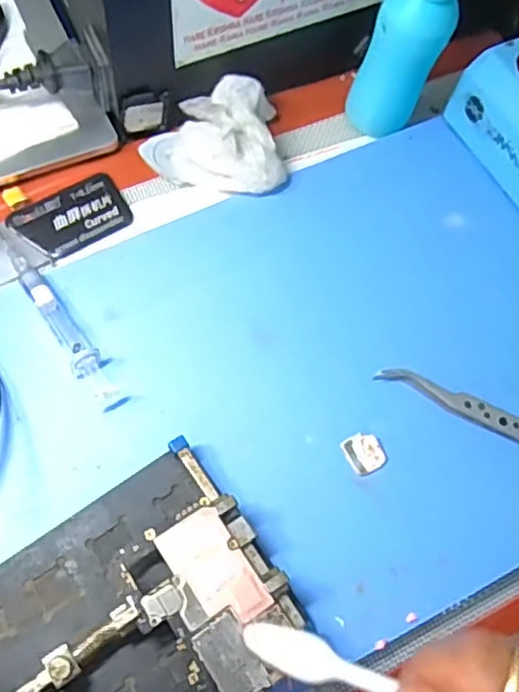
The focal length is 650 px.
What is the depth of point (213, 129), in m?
0.319
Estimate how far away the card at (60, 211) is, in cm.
32.7
